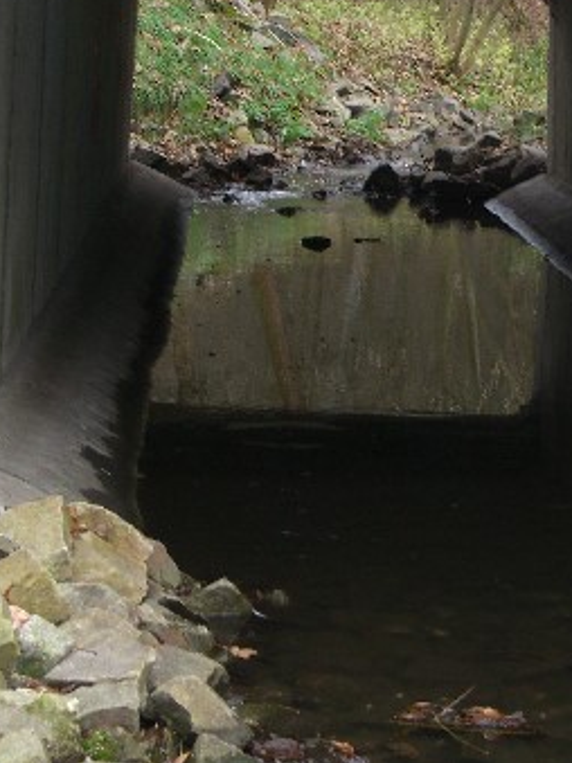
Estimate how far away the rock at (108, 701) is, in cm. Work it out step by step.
Edge pixels: (72, 702), (144, 702)
True size ≈ 18.9 cm
Size in pixels = 144 - 72 = 72 px
Focal length ≈ 2580 px
Depth = focal length × true size / size in pixels = 2580 × 18.9 / 72 = 677.2 cm
